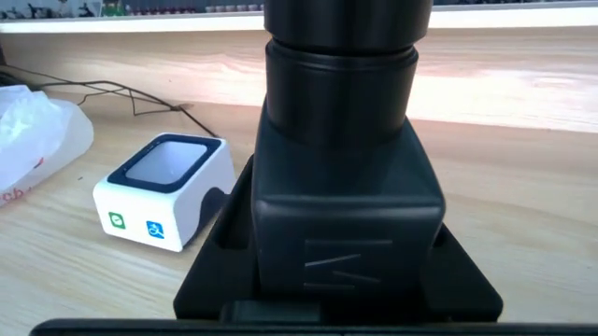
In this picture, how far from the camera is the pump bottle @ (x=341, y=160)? about 6.2 centimetres
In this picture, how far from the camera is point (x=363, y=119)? about 6.1 centimetres
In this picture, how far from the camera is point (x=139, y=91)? about 69.4 centimetres
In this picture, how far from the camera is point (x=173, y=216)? about 26.0 centimetres
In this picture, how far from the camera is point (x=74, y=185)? about 39.2 centimetres
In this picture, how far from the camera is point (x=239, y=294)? about 6.7 centimetres
